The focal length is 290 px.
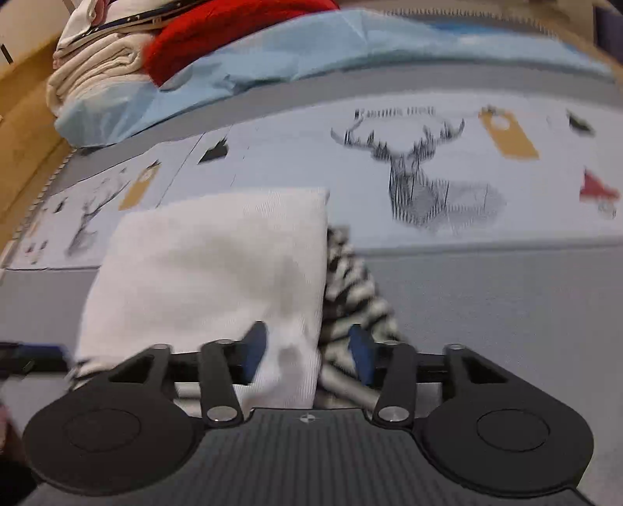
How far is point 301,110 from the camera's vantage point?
45.2 cm

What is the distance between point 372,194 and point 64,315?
0.50 m

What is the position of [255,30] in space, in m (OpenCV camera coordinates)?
(-0.136, -0.571, 0.543)

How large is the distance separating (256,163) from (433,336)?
32.2cm

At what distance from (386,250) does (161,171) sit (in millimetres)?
448

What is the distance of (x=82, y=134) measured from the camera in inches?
28.67

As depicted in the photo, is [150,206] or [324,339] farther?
[150,206]

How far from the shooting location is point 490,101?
1.121ft

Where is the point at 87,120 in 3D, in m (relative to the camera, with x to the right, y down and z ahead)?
(-0.757, -0.480, 0.684)

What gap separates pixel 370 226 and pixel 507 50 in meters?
0.62

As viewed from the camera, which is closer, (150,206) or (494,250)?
(494,250)

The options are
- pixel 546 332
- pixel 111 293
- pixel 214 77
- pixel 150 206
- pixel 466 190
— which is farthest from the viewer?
pixel 214 77

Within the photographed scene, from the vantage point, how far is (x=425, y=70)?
0.44 metres

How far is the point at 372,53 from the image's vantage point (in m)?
0.48

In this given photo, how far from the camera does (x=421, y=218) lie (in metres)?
0.26

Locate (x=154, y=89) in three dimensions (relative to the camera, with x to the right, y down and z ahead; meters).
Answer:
(-0.484, -0.535, 0.699)

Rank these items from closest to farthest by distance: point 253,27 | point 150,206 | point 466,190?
point 466,190 → point 150,206 → point 253,27

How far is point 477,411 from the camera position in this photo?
0.05 m

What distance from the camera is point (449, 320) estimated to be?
0.672ft

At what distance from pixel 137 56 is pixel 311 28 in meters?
0.58

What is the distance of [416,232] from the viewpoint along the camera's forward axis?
0.845 ft

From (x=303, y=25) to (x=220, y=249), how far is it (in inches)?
23.60

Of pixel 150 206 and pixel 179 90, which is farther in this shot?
pixel 179 90
